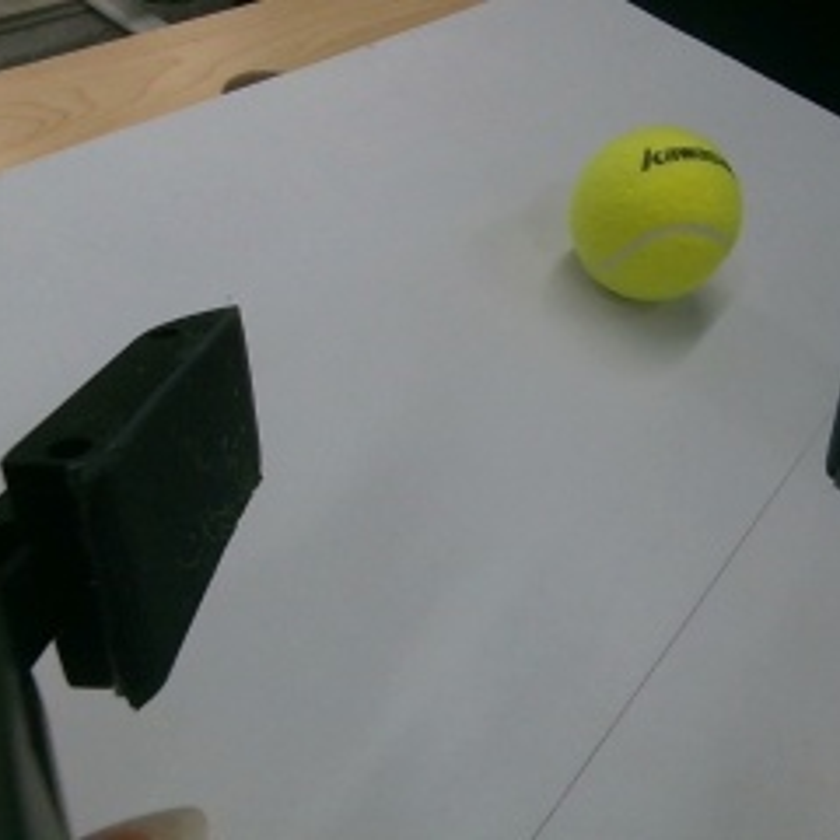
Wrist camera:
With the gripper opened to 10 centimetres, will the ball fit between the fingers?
yep
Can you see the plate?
nope
